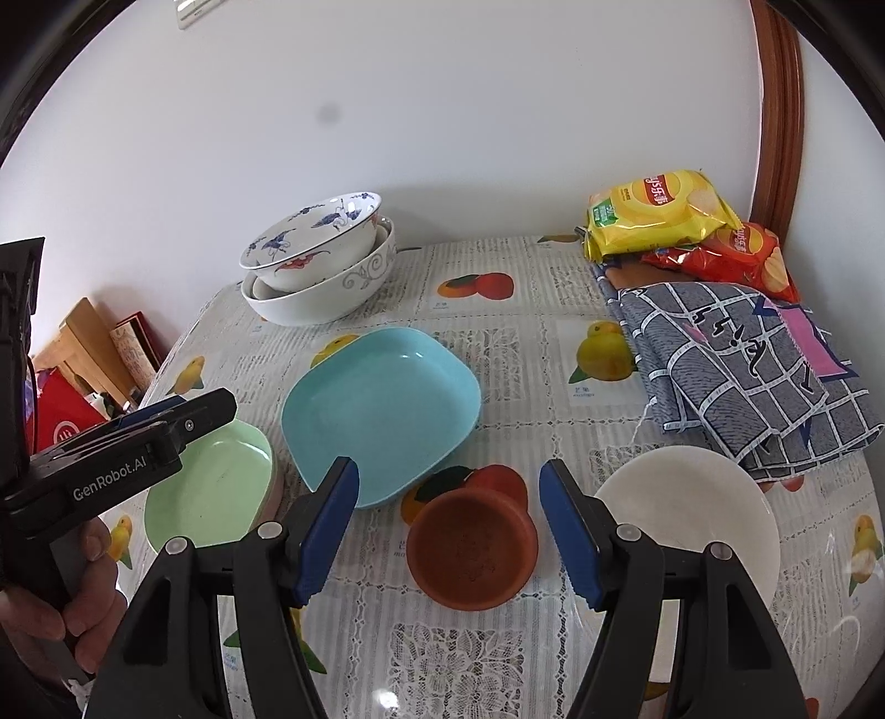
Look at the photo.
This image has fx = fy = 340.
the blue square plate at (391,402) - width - 15 cm
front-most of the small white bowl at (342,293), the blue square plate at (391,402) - The blue square plate
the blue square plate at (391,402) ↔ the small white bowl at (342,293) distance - 13 cm
